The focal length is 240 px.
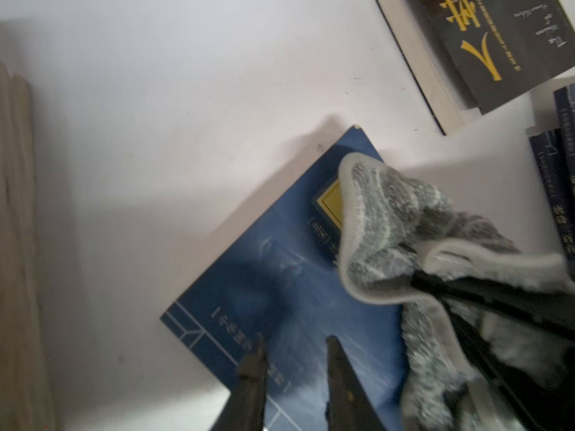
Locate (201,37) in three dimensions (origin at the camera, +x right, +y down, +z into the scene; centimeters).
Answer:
(-4.8, -9.4, 13.6)

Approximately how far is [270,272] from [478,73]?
0.557ft

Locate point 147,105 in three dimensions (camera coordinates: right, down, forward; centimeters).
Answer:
(-7.3, -5.4, 12.7)

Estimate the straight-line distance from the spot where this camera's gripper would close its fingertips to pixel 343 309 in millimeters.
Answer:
41

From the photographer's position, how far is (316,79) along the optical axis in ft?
0.477

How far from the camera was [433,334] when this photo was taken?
113 millimetres

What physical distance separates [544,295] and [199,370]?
14.6cm

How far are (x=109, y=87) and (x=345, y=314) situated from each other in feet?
0.538

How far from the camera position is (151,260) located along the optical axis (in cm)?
12.1

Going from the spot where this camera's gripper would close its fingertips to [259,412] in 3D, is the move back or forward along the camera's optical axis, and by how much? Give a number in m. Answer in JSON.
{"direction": "back", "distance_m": 0.023}

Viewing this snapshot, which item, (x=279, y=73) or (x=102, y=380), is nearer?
(x=102, y=380)

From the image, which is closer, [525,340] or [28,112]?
[525,340]

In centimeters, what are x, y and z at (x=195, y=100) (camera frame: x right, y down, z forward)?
(-4.9, -5.8, 13.1)

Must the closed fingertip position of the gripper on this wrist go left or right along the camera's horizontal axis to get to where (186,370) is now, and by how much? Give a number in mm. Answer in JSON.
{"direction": "left", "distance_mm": 52}

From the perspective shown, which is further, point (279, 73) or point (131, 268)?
point (279, 73)

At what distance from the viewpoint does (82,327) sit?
11.4cm

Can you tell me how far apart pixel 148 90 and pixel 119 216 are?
0.208 feet

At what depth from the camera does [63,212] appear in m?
0.116

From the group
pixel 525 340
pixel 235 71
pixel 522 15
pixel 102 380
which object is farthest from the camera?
pixel 522 15

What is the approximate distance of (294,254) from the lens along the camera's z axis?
4.92 inches

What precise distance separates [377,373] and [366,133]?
5.02 inches

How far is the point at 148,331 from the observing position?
118 millimetres

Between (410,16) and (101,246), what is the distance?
0.713 feet

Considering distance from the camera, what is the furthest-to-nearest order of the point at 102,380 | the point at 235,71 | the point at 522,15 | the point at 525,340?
the point at 522,15
the point at 235,71
the point at 102,380
the point at 525,340

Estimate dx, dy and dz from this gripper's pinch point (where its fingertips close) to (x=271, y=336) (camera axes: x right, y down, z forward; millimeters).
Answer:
(-11, 7, 25)

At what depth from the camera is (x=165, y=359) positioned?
0.390ft

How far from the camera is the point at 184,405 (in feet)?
0.390
